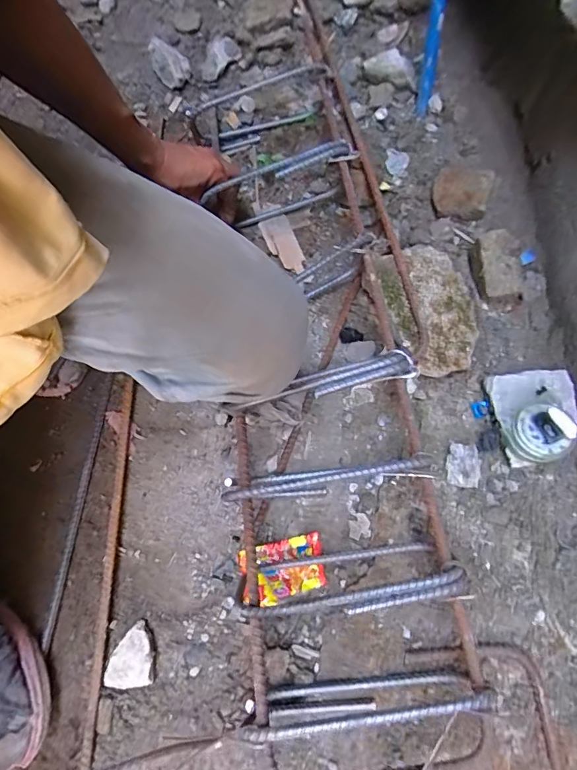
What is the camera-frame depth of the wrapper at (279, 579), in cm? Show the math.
Opposite edges: (239, 570), (321, 549)
Actual span across the view ≈ 9.0 cm
Apparent span = sqrt((321 - 239)^2 + (570 - 549)^2) = 85 px
Focal length ≈ 450 px
Distance from the camera = focal length * actual span / apparent span = 450 * 9.0 / 85 = 47.6 cm
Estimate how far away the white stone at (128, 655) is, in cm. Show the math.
Opposite edges: (138, 621), (137, 688)
Actual span across the view ≈ 6.8 cm
Apparent span = sqrt((138 - 137)^2 + (688 - 621)^2) = 67 px
Distance from the camera = focal length * actual span / apparent span = 450 * 6.8 / 67 = 45.7 cm
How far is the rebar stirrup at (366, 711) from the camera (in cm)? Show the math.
Opposite edges: (234, 730), (495, 692)
Actual span across the view ≈ 22.6 cm
Apparent span = sqrt((495 - 234)^2 + (730 - 692)^2) = 264 px
Distance from the camera = focal length * actual span / apparent span = 450 * 22.6 / 264 = 38.5 cm
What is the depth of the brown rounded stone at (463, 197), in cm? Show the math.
Opposite edges: (431, 191), (492, 191)
Actual span across the view ≈ 8.5 cm
Apparent span = 492 - 431 = 61 px
Distance from the camera = focal length * actual span / apparent span = 450 * 8.5 / 61 = 62.7 cm
